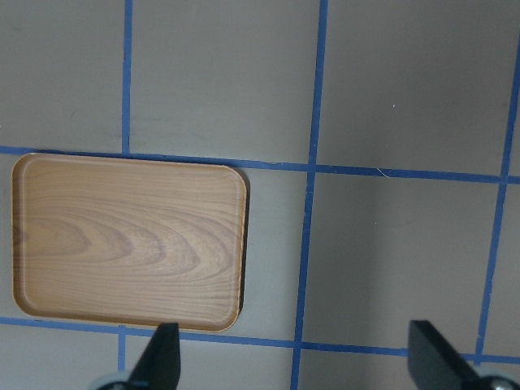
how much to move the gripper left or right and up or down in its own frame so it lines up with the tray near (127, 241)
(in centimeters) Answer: Left: 19.6 cm and down: 4.2 cm.
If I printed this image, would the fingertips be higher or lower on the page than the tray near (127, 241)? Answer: Lower.
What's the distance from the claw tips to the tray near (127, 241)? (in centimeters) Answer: 39.5 cm.
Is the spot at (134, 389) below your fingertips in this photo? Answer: Yes.
